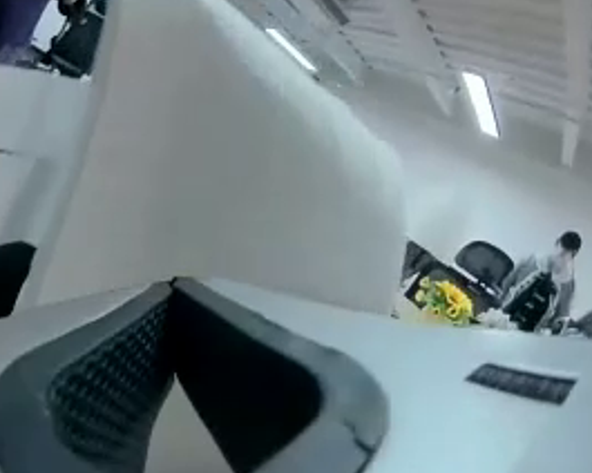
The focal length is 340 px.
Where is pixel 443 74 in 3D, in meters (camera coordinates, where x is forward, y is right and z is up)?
(3.922, 1.913, 1.800)

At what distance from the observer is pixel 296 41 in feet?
13.693

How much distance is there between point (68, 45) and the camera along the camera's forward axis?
1.569m

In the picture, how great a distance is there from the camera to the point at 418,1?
115.99 inches

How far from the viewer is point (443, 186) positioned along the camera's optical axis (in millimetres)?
4517

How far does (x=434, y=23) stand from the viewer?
10.585 ft

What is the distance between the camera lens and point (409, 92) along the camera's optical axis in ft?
15.065

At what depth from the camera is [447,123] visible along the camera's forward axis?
448.3cm

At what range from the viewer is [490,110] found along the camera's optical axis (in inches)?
126.44

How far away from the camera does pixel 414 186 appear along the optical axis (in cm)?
463.5

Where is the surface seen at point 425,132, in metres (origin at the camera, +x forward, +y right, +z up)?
(4.572, 1.791, 1.275)
